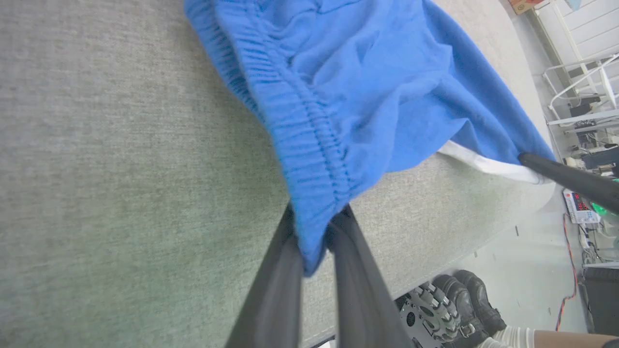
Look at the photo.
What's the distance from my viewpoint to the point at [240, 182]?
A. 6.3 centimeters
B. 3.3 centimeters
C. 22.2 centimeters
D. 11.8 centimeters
D.
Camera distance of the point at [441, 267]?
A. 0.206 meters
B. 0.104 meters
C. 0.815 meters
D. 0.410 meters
A.
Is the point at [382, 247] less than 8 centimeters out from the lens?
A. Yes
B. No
B.
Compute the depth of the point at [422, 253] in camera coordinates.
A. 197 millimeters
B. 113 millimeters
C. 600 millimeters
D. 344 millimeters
A.
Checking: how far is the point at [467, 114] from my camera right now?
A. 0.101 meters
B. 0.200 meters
B.
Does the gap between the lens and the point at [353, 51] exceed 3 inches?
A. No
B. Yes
B.
